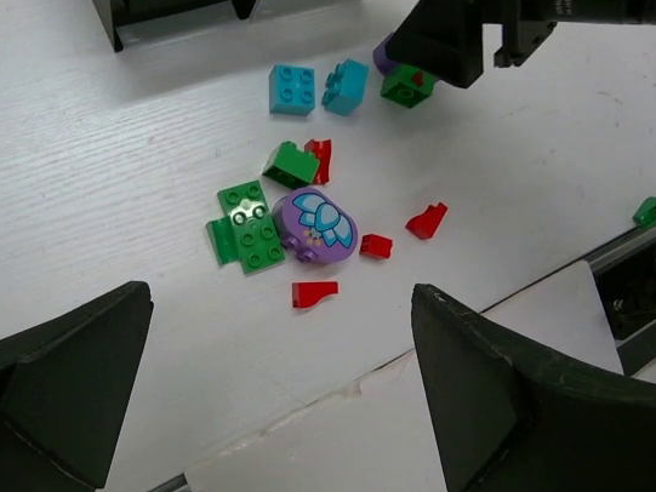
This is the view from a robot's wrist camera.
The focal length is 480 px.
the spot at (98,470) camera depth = 111 mm.
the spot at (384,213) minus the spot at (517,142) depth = -63 mm.
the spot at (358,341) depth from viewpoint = 384 mm.
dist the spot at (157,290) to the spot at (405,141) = 241 mm.
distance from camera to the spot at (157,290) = 327 mm.
